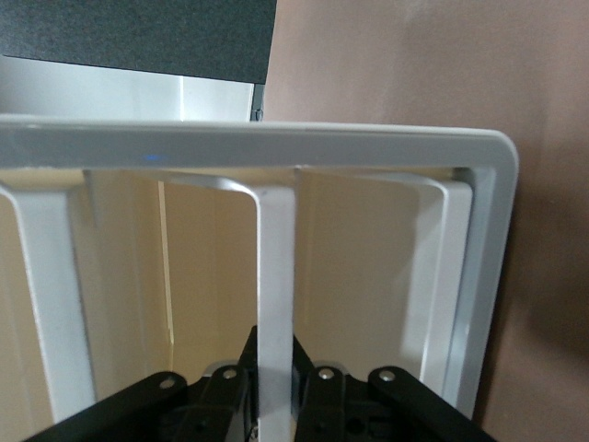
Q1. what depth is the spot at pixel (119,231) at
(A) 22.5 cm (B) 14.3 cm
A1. B

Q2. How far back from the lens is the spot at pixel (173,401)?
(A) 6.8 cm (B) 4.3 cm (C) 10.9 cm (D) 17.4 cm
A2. C

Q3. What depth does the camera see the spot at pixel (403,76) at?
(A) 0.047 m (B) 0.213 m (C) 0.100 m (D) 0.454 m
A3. B

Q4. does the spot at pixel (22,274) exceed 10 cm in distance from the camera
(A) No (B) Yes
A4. B

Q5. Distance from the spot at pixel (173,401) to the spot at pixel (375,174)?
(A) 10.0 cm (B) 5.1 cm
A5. A

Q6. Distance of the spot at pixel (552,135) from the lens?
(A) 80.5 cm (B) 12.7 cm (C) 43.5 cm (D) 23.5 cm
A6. B

